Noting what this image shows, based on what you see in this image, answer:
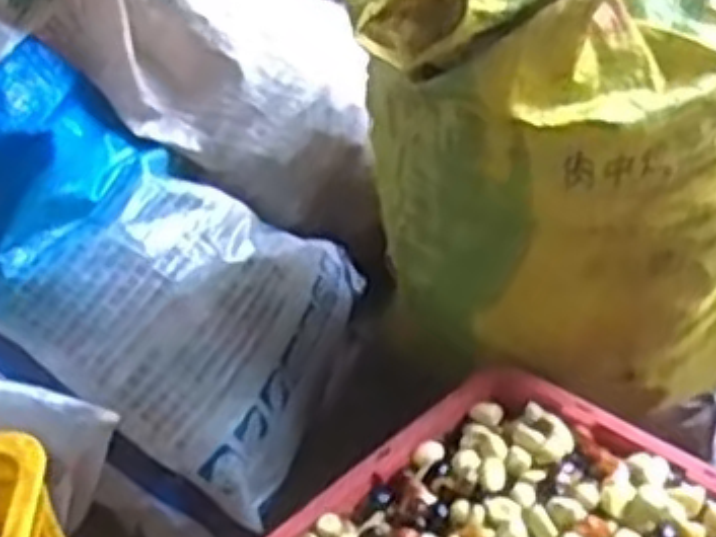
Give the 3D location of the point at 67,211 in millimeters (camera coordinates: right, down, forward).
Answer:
(-259, -51, 1027)

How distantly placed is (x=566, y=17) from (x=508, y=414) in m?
0.38

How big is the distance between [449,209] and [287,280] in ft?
0.62

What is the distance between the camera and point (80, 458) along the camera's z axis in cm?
99.7

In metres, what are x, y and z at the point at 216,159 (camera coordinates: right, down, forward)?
(-0.145, -0.113, 1.163)

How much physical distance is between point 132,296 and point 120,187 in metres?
0.11

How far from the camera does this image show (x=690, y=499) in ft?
2.91

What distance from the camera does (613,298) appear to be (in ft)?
3.35

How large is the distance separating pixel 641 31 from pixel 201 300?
1.502 ft

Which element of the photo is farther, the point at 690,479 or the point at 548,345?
the point at 548,345

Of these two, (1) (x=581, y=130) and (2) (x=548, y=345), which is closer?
(1) (x=581, y=130)

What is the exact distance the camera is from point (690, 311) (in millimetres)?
1054

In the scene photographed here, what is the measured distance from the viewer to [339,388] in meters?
1.32

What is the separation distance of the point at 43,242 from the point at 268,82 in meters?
0.29

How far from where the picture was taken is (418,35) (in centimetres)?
81.7

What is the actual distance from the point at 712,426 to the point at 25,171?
679 millimetres

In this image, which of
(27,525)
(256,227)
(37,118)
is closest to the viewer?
(27,525)

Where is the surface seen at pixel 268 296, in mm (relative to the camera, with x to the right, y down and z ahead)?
(-85, 27, 1092)

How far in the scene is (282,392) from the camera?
1.09 m

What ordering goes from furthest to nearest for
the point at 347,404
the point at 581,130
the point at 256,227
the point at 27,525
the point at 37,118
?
1. the point at 347,404
2. the point at 256,227
3. the point at 37,118
4. the point at 581,130
5. the point at 27,525

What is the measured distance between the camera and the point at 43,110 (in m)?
1.03

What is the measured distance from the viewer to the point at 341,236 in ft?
4.25

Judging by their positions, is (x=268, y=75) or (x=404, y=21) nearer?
(x=404, y=21)
